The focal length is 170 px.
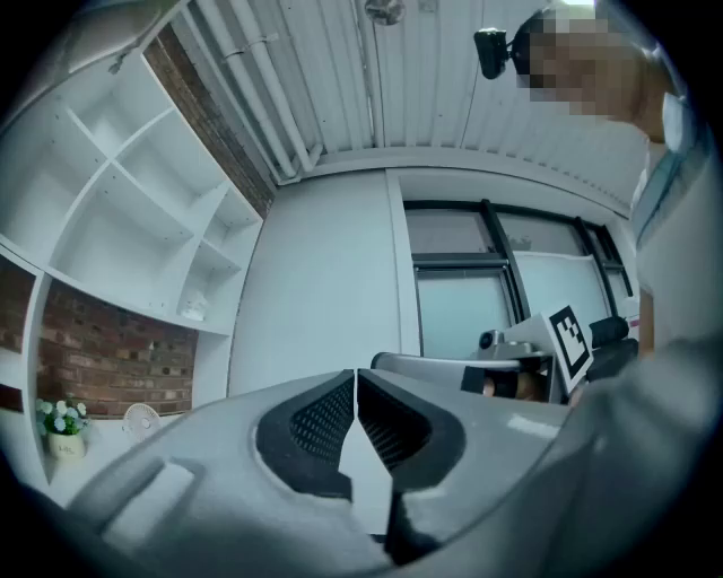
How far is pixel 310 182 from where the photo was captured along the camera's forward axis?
4.847 ft

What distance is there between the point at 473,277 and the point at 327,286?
46.89 inches

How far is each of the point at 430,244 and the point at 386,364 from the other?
5.162 feet

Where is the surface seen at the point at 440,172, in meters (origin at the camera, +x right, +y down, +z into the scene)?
(0.758, -1.045, 1.301)

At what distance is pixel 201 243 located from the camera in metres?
0.53

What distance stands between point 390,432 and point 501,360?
84 millimetres

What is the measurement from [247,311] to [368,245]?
92.3 cm

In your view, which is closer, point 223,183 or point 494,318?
point 223,183

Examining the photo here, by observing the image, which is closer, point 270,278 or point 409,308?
point 409,308

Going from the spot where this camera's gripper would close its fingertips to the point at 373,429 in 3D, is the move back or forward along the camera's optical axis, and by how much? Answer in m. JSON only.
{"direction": "back", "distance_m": 0.025}

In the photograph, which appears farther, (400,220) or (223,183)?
(400,220)

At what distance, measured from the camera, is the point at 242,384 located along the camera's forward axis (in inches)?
33.35

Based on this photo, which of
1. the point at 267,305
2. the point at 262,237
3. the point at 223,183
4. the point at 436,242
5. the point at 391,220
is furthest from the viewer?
the point at 436,242

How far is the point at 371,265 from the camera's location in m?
1.04

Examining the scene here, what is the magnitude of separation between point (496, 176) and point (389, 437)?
6.872 ft

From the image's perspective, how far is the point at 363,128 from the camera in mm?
1188

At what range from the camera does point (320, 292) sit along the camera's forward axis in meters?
1.01

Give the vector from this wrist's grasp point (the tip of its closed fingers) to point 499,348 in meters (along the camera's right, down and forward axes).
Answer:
(0.116, 0.001, 0.009)

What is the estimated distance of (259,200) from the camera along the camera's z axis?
4.088 ft

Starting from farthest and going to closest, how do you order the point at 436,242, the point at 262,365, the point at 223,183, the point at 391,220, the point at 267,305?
the point at 436,242 → the point at 391,220 → the point at 267,305 → the point at 262,365 → the point at 223,183

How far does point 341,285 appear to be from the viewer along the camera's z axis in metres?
1.01

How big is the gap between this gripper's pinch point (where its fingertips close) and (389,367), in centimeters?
1.5

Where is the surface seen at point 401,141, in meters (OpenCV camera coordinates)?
(0.418, -1.359, 1.292)

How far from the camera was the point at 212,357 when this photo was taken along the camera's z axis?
0.62 m

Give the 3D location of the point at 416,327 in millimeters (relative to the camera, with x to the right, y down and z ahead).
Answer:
(312, 221, 858)

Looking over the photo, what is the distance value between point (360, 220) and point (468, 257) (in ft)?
3.01

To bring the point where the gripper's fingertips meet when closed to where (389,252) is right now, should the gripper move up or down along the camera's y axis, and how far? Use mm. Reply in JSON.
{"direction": "up", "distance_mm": 269}
